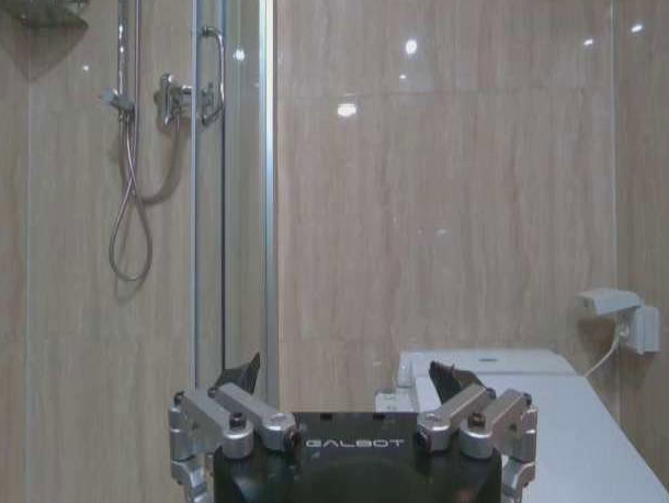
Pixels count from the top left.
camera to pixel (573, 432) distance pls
Pixel (573, 432) appears at a camera distance of 59.1 centimeters.
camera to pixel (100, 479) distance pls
Pixel (100, 479) appears at a camera distance of 101.2 centimeters.
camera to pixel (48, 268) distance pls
Pixel (48, 268) appears at a camera distance of 108.6 centimeters.
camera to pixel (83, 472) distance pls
Pixel (83, 472) appears at a camera distance of 101.6 centimeters.
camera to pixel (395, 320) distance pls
Pixel (395, 320) appears at a camera distance of 101.7 centimeters.
